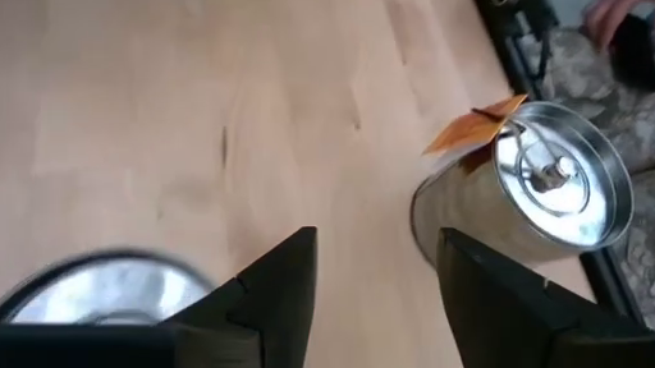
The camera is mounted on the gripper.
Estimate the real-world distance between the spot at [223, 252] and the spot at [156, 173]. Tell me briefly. Just about 5.9 centimeters.
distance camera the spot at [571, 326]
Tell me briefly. It's about 5.8 centimeters away.
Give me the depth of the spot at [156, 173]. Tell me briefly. It's about 23.4 centimeters away.
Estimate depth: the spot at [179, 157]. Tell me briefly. 24.1 centimeters.
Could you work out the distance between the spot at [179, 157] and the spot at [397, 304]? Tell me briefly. ~15.2 centimeters
